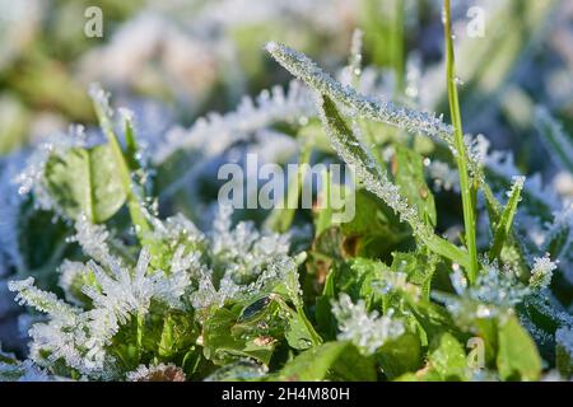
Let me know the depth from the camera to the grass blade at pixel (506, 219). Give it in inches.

9.5

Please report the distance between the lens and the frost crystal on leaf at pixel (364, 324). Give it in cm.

21.9

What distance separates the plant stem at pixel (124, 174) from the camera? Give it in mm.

281

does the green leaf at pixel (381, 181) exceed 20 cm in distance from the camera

Yes.

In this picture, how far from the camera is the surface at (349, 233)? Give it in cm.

26.5

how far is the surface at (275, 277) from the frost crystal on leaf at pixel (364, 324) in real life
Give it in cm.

3.3

